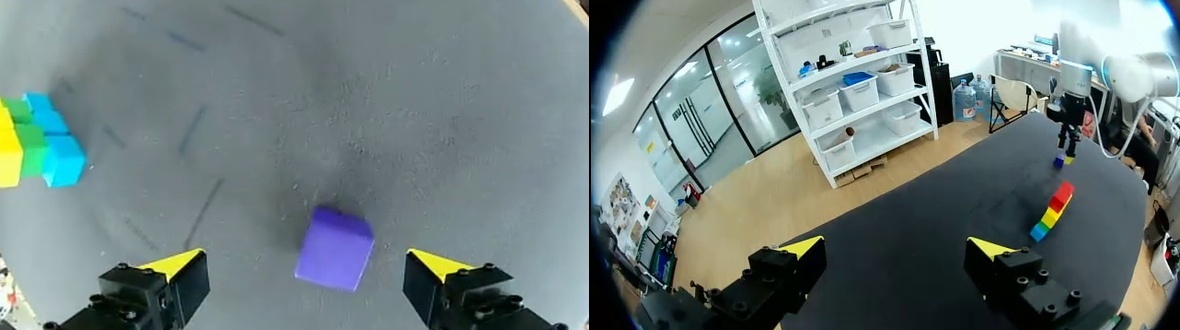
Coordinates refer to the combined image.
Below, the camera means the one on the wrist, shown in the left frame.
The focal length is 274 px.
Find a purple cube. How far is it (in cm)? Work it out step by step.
Pixel: (336, 247)
Edges: (303, 239), (369, 261)
Apparent span = √((369 - 303)² + (261 - 239)²) = 70 px
Physical span ≈ 3.1 cm
Depth = focal length × physical span / apparent span = 274 × 3.1 / 70 = 12.1 cm
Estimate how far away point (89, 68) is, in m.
0.158
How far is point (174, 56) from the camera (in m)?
0.151
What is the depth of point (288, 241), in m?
0.149
